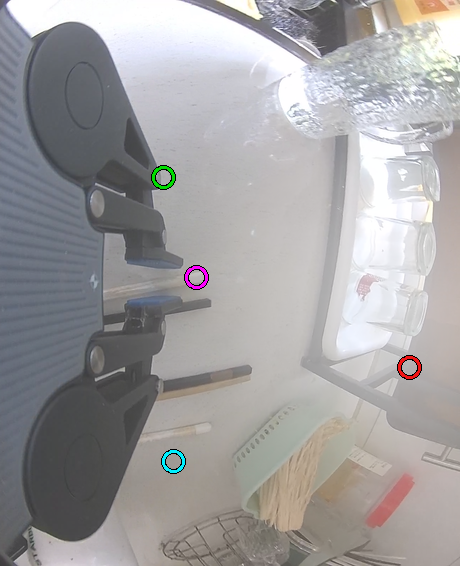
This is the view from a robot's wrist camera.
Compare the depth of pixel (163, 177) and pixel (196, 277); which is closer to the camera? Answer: Pixel (163, 177)
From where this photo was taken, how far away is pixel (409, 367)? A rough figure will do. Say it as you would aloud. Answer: Twenty-four centimetres
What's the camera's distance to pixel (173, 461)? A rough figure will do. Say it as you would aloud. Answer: Twenty-one centimetres
